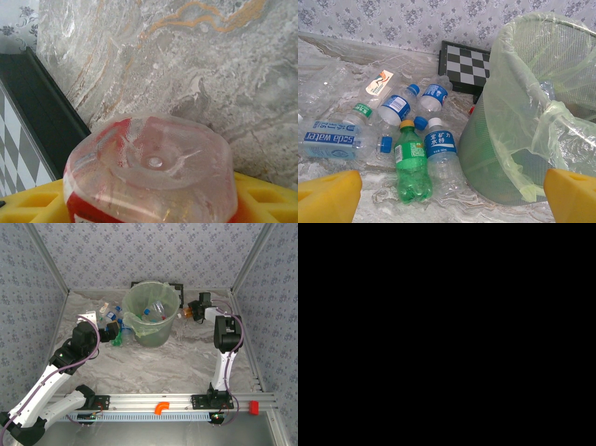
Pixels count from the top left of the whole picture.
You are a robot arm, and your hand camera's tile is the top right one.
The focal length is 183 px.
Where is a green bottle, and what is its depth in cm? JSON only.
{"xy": [411, 165], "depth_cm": 32.5}
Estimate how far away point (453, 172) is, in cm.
33.4
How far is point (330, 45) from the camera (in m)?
0.521
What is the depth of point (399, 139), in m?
0.364
